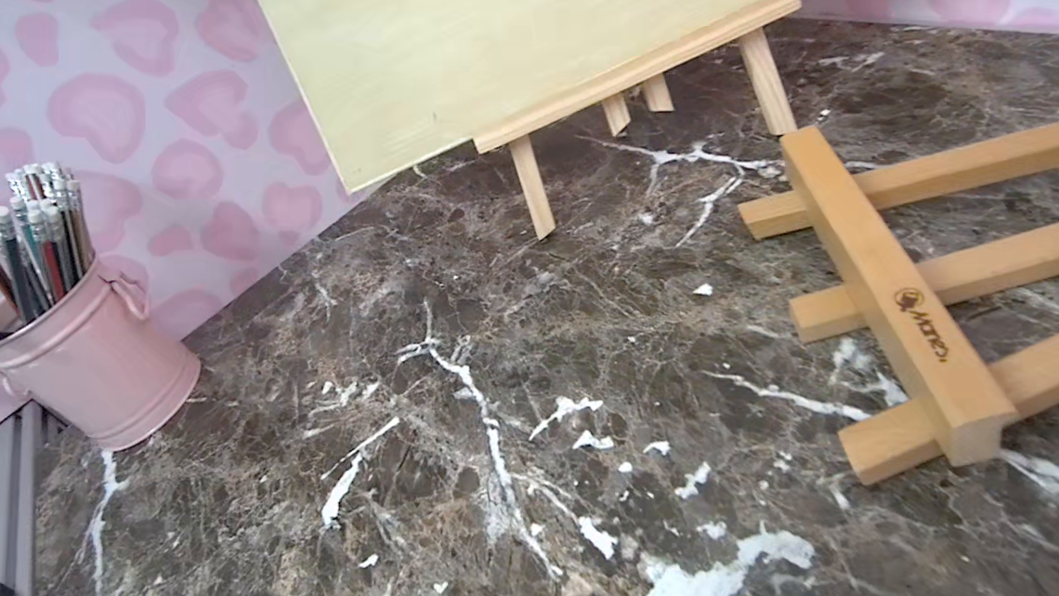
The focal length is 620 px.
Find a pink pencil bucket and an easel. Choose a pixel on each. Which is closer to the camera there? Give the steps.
Pink pencil bucket: at (88, 358), depth: about 43.3 cm
Easel: at (968, 397), depth: about 22.2 cm
Compare the depths: 22.2 < 43.3
Closer: easel
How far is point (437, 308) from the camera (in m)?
0.452
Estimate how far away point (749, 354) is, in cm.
32.5
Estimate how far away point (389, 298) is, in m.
0.482
